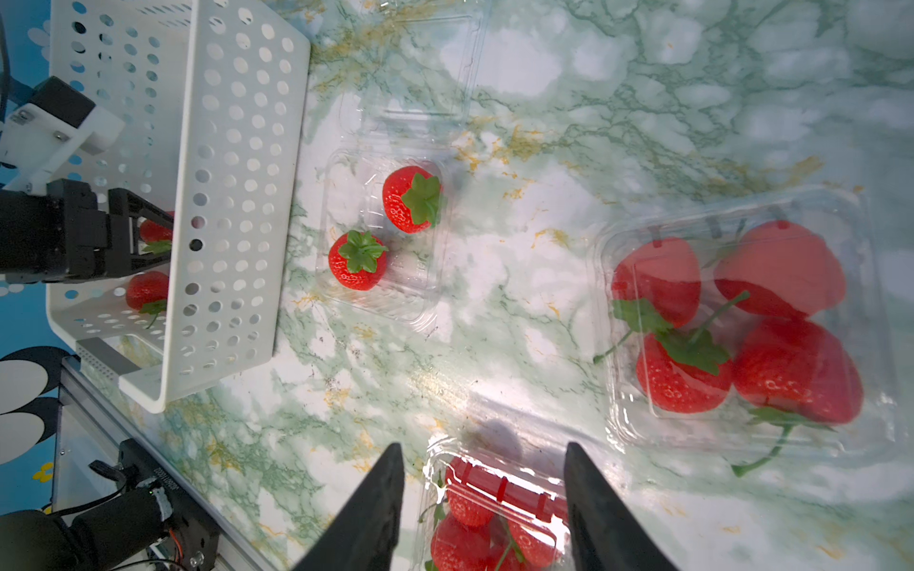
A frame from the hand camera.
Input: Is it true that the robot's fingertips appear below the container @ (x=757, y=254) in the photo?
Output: Yes.
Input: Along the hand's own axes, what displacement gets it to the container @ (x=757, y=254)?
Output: 0.118 m to the right, 0.036 m up, 0.063 m forward.
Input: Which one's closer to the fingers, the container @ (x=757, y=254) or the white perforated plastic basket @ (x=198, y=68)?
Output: The container.
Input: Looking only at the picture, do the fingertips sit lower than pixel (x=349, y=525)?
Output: No.
